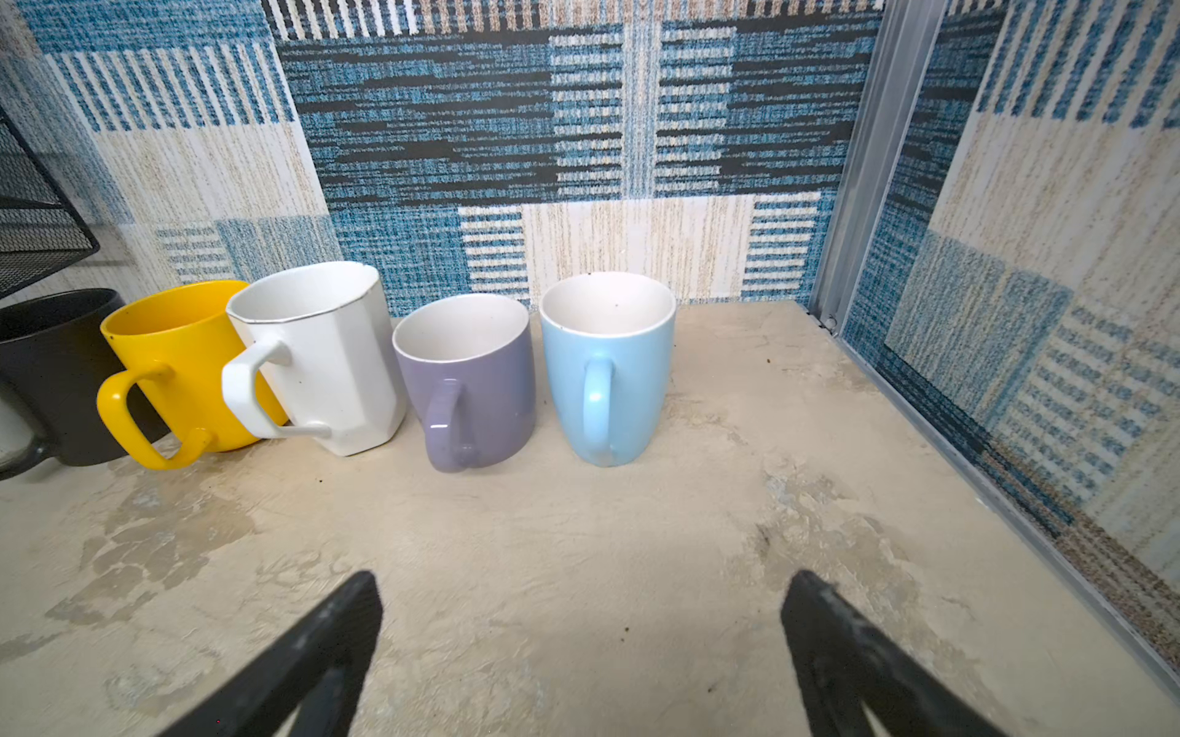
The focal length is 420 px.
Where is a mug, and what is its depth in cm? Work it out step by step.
Location: (461, 341)
Edge pixels: (452, 297), (499, 462)
Apparent size = sqrt((499 - 452)^2 + (462 - 297)^2) = 172 px
True size ≈ 11.5 cm
Distance from the camera = focal length * true size / apparent size = 420 * 11.5 / 172 = 28.1 cm
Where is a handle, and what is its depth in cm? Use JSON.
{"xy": [112, 392], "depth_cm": 23.1}
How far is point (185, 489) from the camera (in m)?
0.281
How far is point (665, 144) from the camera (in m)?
0.425
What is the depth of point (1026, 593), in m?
0.207
